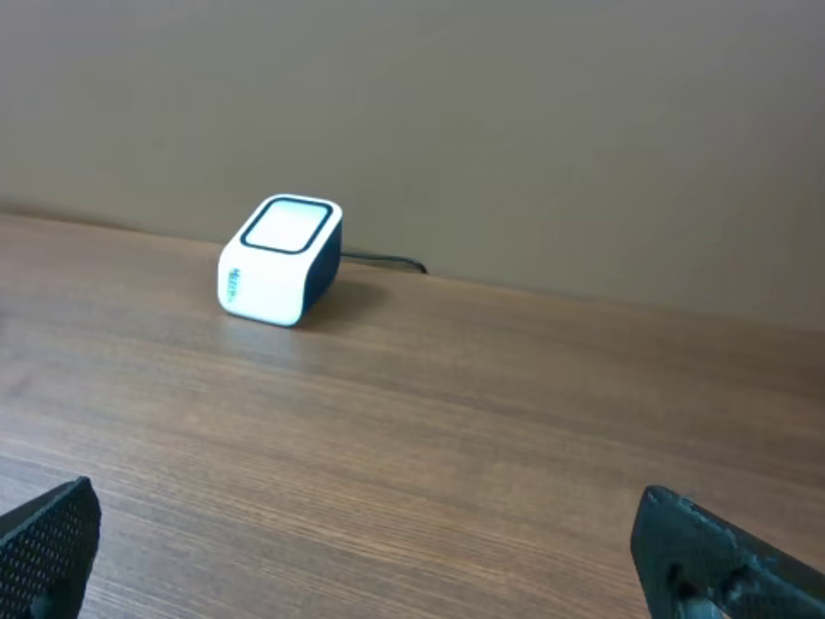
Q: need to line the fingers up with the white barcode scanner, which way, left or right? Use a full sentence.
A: For alignment with the white barcode scanner, the direction of travel is left.
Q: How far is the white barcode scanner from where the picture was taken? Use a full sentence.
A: The white barcode scanner sits 50.3 cm from the camera.
